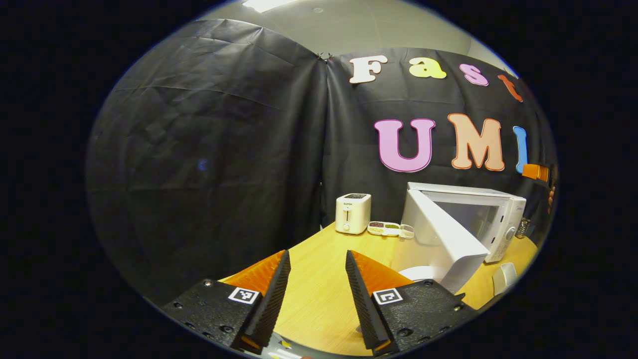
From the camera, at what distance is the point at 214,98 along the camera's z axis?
40.2cm

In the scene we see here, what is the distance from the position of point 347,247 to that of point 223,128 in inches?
25.12

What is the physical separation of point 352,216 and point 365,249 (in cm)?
17.2

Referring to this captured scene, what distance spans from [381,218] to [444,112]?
0.71m

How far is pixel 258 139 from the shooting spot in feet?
1.90

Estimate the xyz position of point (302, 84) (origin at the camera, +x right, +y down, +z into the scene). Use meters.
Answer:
(-0.089, -0.626, 0.740)

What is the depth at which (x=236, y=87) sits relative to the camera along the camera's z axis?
18.10 inches

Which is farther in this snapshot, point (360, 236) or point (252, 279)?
point (360, 236)

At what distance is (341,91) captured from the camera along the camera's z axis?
2.906 ft

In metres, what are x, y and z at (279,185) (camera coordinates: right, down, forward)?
(-0.164, 0.014, 0.660)

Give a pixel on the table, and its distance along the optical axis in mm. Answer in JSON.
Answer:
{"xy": [319, 294], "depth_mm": 259}

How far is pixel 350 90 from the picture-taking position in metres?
0.85

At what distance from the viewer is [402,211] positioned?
723mm

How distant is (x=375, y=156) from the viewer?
2.585ft

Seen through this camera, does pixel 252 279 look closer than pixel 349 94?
Yes

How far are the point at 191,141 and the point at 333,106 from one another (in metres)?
0.83

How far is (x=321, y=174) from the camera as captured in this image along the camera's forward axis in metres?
0.92
